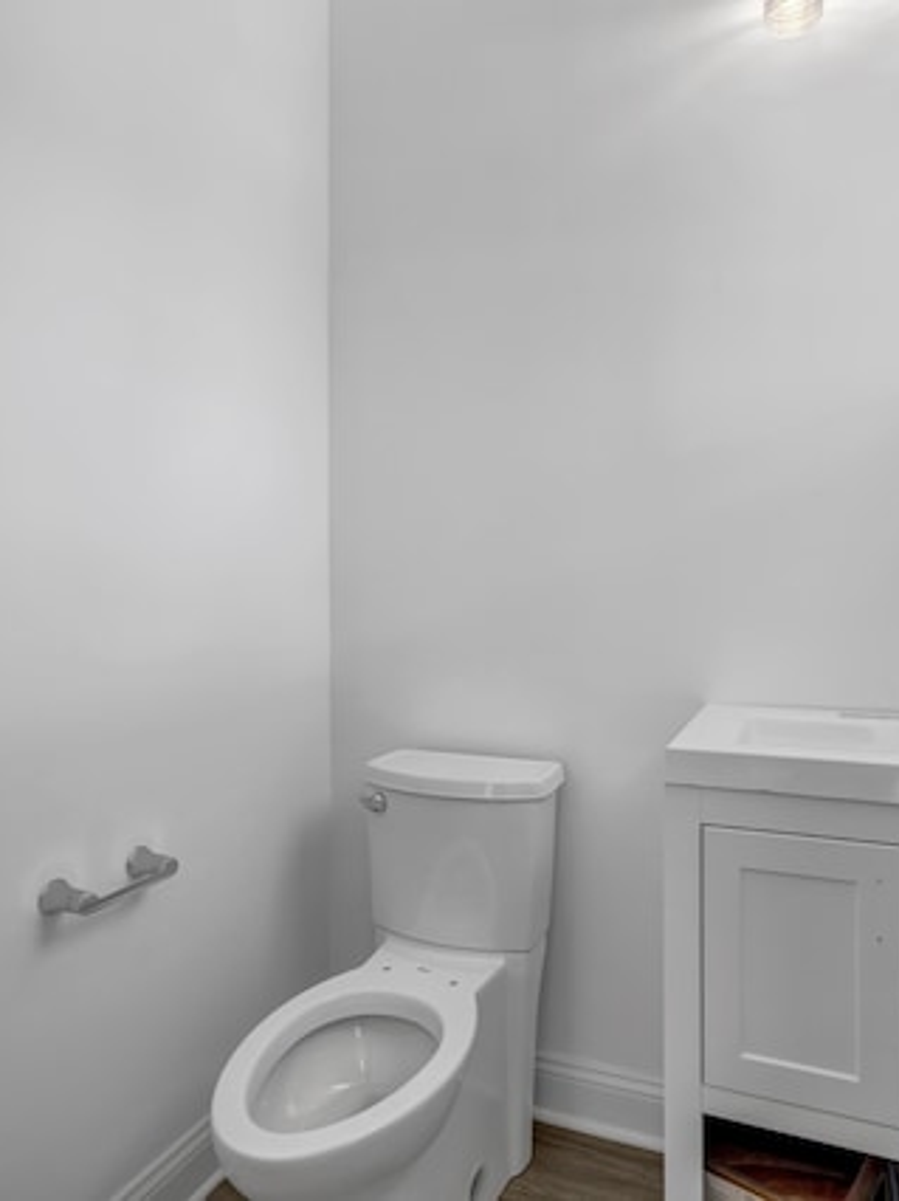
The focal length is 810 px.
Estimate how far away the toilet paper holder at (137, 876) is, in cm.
132.1
